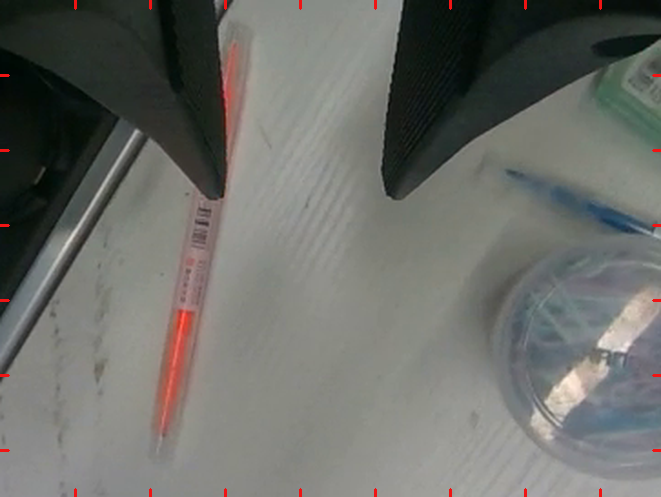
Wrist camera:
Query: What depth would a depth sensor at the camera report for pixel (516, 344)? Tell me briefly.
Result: The camera sees pixel (516, 344) at a depth of 18.7cm.
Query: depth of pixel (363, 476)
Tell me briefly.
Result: The distance between the lens and pixel (363, 476) is 23.8cm.
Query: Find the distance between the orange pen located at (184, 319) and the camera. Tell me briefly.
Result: In camera coordinates, the orange pen located at (184, 319) has a depth of 25.0cm.
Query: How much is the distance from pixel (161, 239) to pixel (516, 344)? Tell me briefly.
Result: The vector from pixel (161, 239) to pixel (516, 344) has a length of 13.0cm.
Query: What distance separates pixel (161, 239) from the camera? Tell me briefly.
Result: From the viewpoint of this photo, pixel (161, 239) is 25.3cm away.
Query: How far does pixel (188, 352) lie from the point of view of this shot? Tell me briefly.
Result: Looking through the camera, pixel (188, 352) is about 24.9cm away.
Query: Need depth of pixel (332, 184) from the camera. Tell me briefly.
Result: Pixel (332, 184) sits 24.4cm from the camera.
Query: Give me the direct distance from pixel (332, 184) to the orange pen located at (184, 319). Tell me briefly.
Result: The Euclidean distance from pixel (332, 184) to the orange pen located at (184, 319) measures 7.1cm.
